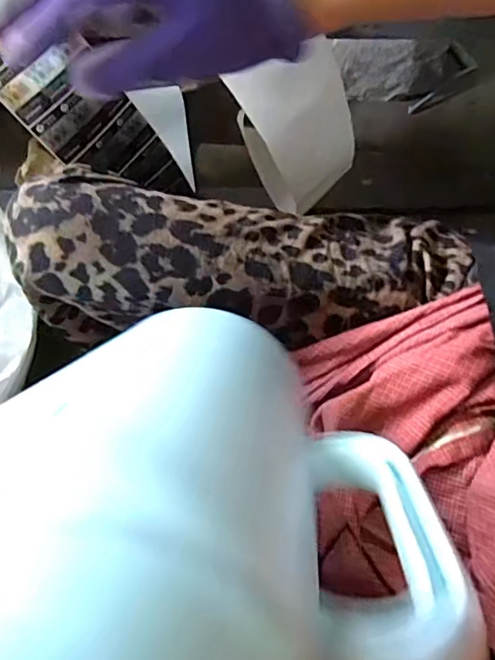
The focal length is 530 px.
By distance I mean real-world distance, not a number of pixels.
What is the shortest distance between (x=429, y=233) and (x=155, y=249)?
262mm

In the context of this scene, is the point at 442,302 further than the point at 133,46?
Yes

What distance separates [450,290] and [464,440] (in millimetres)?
135

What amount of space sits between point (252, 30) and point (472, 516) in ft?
1.039

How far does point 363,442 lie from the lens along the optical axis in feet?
0.952

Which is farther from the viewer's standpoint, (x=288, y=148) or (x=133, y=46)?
(x=288, y=148)

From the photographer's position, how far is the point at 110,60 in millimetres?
245

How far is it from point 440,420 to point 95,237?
28.8 centimetres

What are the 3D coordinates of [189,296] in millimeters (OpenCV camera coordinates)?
(-50, -31, 428)

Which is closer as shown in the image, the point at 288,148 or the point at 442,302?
the point at 442,302

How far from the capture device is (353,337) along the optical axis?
1.514 feet

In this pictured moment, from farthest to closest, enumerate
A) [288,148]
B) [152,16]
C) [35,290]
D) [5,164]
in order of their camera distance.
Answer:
1. [5,164]
2. [288,148]
3. [35,290]
4. [152,16]

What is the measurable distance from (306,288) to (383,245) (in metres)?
0.096

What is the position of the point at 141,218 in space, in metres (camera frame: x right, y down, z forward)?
(-0.088, -0.093, 0.408)

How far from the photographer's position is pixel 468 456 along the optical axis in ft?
1.307

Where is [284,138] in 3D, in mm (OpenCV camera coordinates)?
(34, -196, 516)

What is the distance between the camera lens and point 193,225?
419 millimetres

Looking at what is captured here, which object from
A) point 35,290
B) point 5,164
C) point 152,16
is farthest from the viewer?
point 5,164

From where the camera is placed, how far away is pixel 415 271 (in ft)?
1.543

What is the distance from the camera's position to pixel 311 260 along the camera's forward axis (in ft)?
1.467

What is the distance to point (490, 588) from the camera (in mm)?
330

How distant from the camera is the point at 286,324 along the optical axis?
0.452 metres

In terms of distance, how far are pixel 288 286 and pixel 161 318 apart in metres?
0.111
